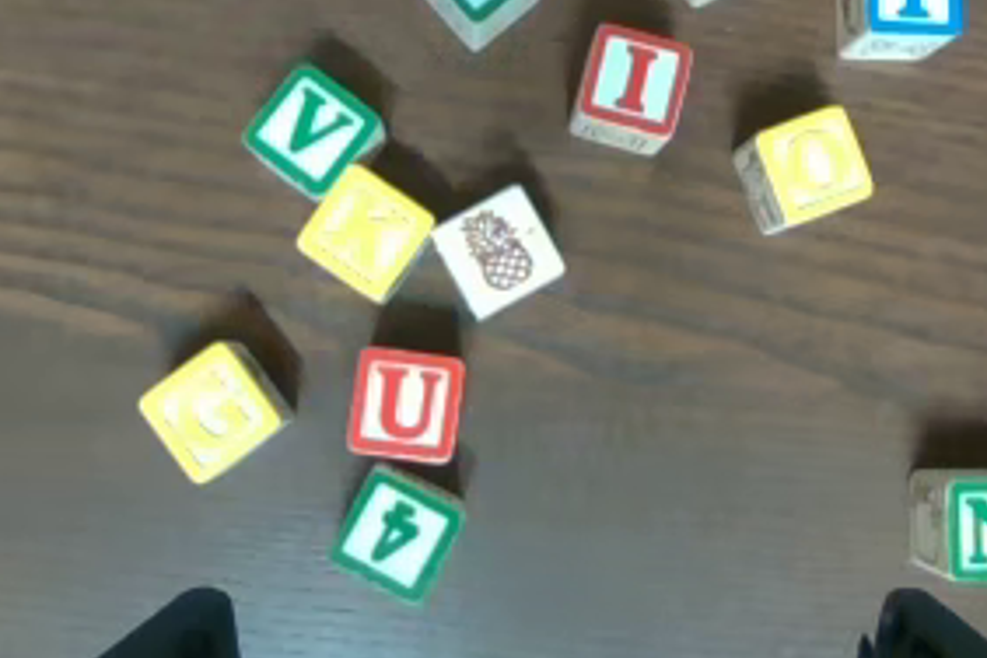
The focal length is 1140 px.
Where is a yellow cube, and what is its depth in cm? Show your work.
Pixel: (369, 229)
Endpoints: (322, 201), (409, 265)
Size in pixels = √((409 - 322)² + (265 - 201)²) = 108 px
Physical size ≈ 3.2 cm
Distance = focal length × physical size / size in pixels = 1140 × 3.2 / 108 = 33.8 cm
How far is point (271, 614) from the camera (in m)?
0.348
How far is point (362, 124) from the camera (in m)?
0.334
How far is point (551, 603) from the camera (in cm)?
35.5
